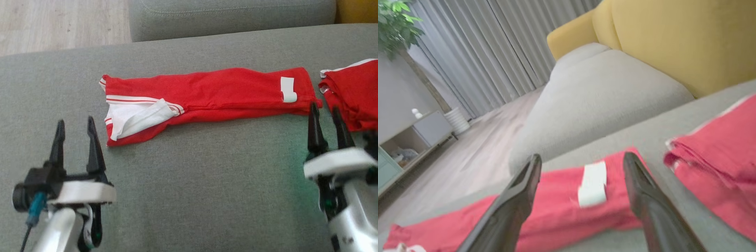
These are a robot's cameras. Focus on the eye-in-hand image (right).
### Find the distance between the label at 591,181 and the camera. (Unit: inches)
Roughly 8.3 in.

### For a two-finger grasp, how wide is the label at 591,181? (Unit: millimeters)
Roughly 26 mm.

